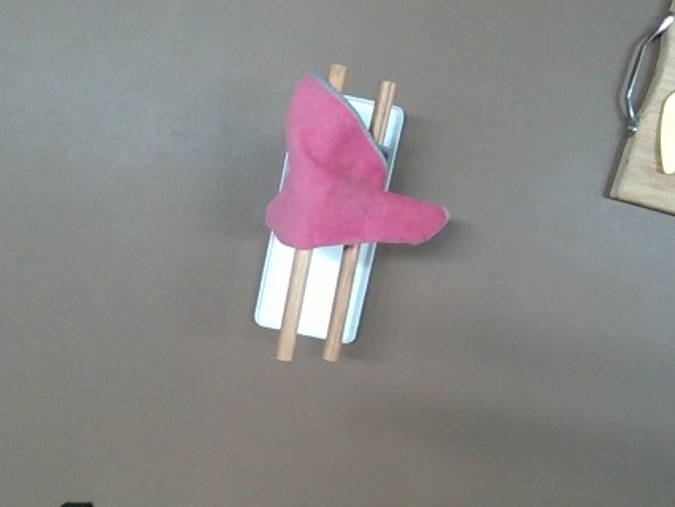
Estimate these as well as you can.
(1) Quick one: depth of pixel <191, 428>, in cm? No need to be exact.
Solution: 64 centimetres
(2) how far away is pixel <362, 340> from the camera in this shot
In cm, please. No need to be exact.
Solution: 64 centimetres
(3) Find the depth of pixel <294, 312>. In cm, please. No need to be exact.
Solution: 53 centimetres
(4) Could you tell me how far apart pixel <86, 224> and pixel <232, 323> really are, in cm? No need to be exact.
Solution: 18 centimetres
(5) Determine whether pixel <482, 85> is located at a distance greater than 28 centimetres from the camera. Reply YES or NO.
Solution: YES
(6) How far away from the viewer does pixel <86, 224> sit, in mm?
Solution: 624 millimetres
